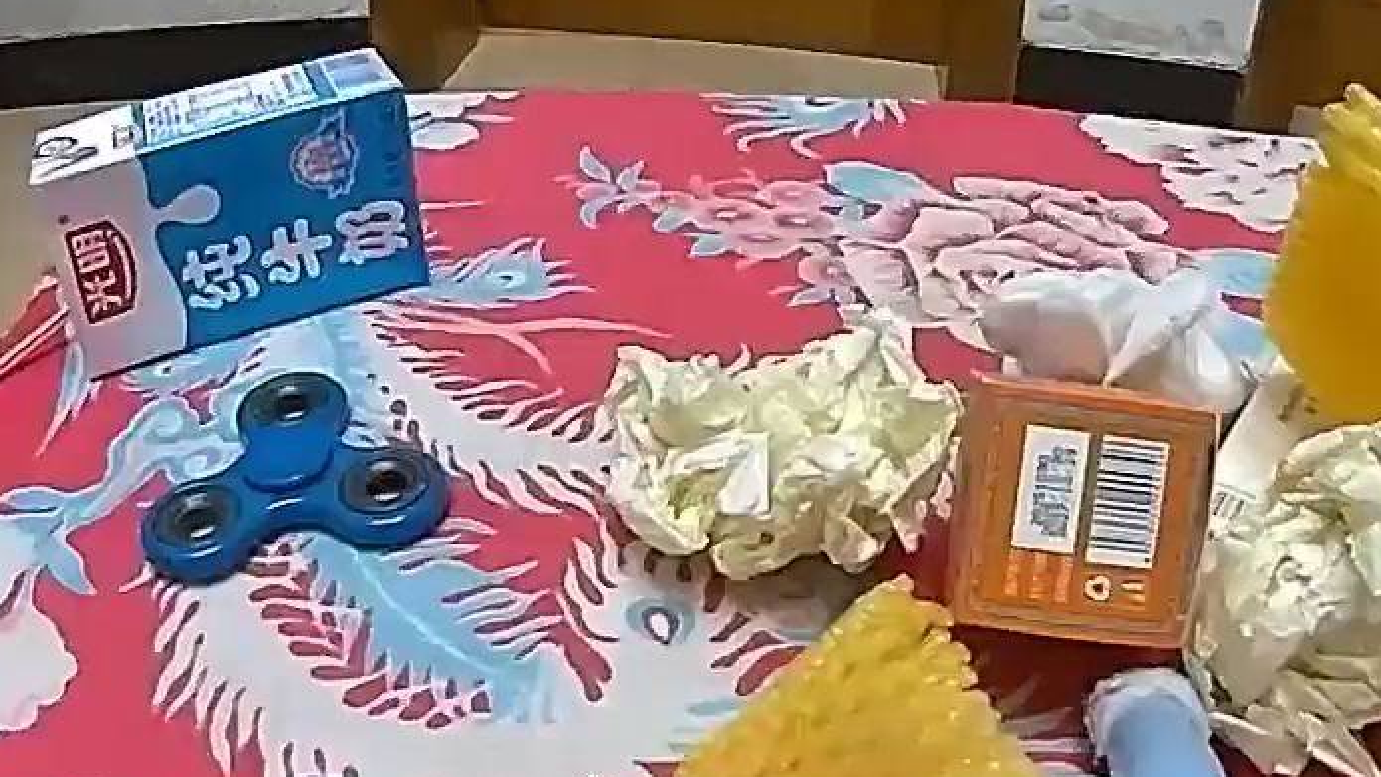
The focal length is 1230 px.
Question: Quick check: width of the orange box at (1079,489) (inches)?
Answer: approximately 2 inches

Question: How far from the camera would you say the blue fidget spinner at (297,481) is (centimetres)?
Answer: approximately 26 centimetres

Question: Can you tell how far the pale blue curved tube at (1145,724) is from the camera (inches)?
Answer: approximately 8 inches

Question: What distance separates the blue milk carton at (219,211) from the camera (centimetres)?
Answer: approximately 30 centimetres

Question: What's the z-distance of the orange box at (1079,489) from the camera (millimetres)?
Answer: approximately 210 millimetres

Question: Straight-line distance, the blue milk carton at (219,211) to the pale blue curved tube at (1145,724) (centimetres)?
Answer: approximately 26 centimetres

